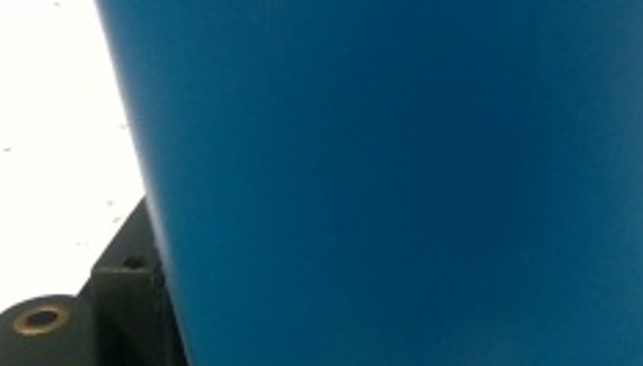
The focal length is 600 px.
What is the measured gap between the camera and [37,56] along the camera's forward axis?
0.288m

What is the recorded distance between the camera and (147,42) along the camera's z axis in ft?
0.141

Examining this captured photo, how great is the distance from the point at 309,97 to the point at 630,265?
0.030 metres

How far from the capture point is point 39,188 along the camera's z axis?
20.2 centimetres

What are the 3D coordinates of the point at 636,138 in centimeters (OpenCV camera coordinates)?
(2.2, -0.3, 4.2)

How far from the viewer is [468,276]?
0.048 meters

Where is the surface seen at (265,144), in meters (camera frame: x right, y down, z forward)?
(-0.004, -0.003, 0.044)

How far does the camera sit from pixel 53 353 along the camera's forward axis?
0.218ft

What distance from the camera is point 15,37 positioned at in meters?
0.307

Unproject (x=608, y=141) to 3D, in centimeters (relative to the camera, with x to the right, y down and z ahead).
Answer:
(2.0, -0.3, 4.1)

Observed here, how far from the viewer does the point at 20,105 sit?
9.82 inches

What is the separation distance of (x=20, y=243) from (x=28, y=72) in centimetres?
12.4

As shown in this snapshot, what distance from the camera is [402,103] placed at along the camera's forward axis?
0.040 meters

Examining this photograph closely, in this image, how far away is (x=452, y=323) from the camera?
0.051 metres

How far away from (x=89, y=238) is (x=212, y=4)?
0.517ft

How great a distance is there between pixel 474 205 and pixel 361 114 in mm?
11

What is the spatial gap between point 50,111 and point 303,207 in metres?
0.228
